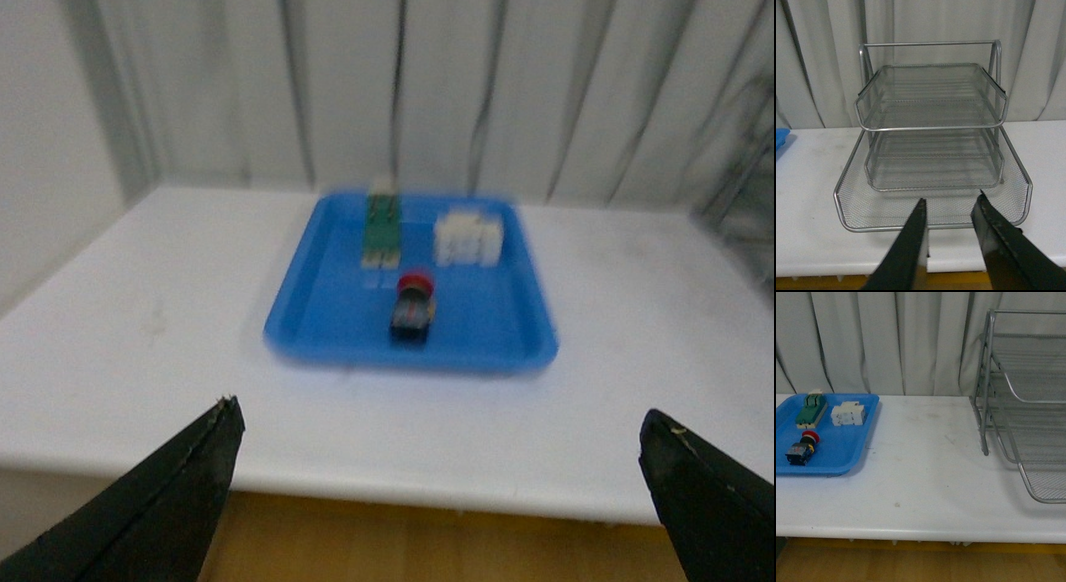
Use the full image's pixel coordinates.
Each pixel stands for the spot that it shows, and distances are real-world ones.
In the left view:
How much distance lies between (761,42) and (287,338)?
2.005 ft

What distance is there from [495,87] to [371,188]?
8.34 inches

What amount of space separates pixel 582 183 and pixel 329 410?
49.0cm

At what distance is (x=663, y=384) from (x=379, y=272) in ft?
1.00

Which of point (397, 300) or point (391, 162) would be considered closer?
point (397, 300)

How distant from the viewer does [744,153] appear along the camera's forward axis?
0.62m

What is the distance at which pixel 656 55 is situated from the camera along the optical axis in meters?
0.57

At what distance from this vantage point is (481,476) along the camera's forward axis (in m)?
0.36

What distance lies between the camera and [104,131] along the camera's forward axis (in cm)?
66.6

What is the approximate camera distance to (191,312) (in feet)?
1.65

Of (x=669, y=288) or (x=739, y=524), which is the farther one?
(x=669, y=288)

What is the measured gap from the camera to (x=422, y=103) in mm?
616

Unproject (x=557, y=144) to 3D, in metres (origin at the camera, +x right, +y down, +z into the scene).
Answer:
(0.225, -0.192, 0.649)

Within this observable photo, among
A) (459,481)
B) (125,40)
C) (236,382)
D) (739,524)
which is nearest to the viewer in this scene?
(739,524)

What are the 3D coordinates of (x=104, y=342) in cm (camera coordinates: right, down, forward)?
(-27.2, 4.9, 47.0)

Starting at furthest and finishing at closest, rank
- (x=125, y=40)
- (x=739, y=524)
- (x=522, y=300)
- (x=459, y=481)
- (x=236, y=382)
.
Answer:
(x=125, y=40) > (x=522, y=300) > (x=236, y=382) > (x=459, y=481) > (x=739, y=524)

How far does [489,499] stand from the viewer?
344 millimetres

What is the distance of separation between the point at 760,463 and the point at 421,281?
0.31m

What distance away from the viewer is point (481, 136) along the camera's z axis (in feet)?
2.12

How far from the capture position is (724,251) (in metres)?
0.60

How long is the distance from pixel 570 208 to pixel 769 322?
28.1cm

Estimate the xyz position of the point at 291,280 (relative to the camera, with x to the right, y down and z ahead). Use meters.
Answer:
(-0.097, -0.011, 0.501)

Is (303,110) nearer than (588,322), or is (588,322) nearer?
(588,322)
